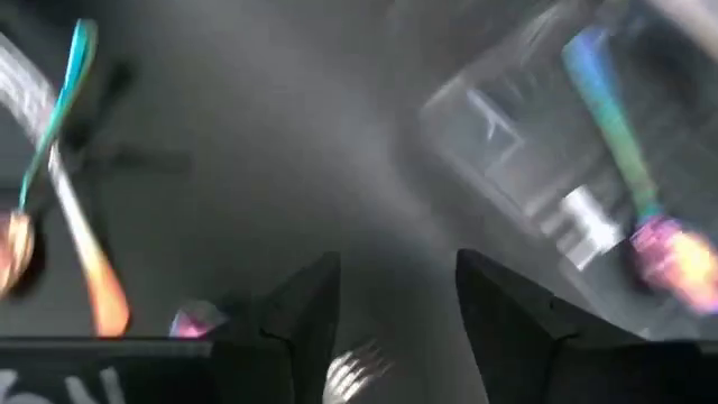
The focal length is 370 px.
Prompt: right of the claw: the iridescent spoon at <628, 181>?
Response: Yes

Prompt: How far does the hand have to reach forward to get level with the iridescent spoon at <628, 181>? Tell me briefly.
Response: About 0.104 metres along the axis.

